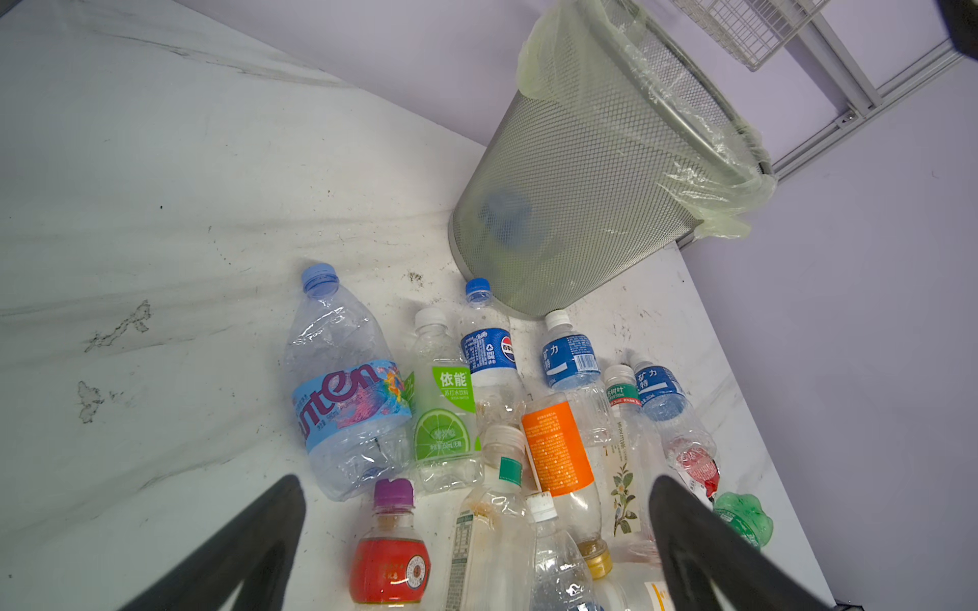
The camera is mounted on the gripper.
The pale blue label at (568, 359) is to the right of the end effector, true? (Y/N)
Y.

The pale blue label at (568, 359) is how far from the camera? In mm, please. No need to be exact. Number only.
413

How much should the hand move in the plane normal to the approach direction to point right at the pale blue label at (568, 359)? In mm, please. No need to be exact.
111 right, then 156 down

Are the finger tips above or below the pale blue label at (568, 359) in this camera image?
Below.

